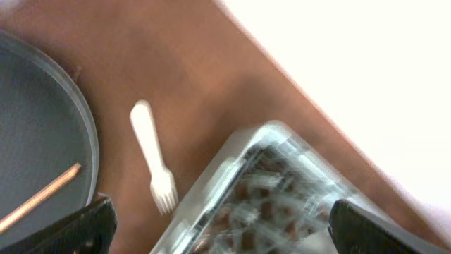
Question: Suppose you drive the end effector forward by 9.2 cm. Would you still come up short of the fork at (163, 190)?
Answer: yep

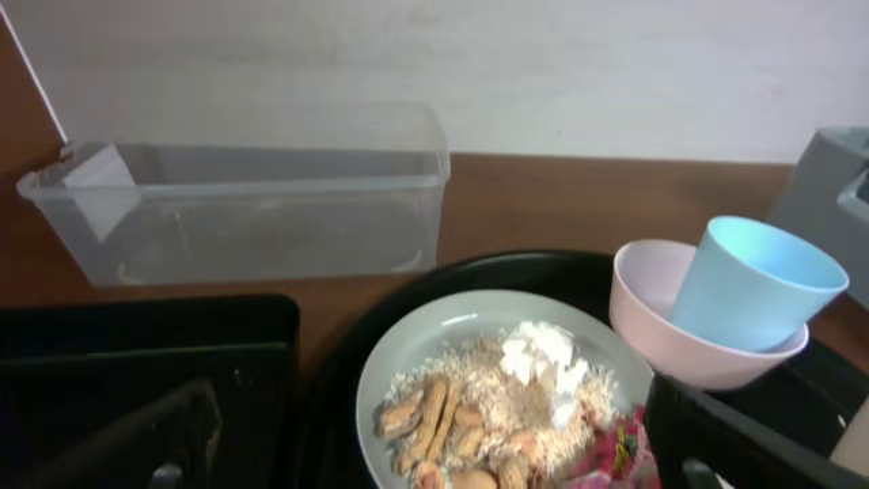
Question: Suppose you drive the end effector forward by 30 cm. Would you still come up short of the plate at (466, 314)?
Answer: nope

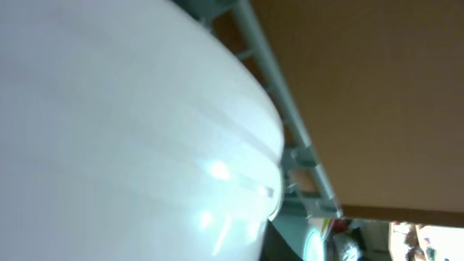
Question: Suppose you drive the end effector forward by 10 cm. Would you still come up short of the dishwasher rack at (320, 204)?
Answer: yep

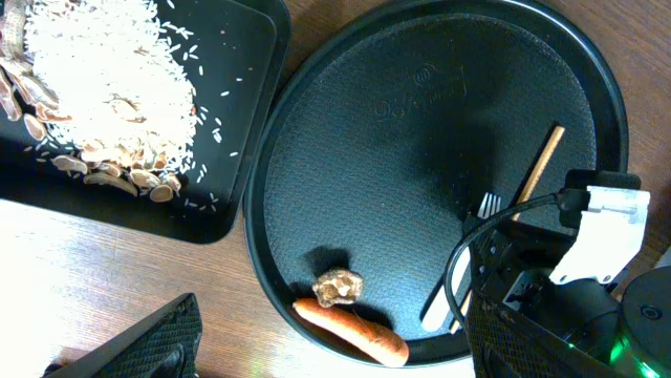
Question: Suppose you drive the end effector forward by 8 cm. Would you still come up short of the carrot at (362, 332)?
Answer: yep

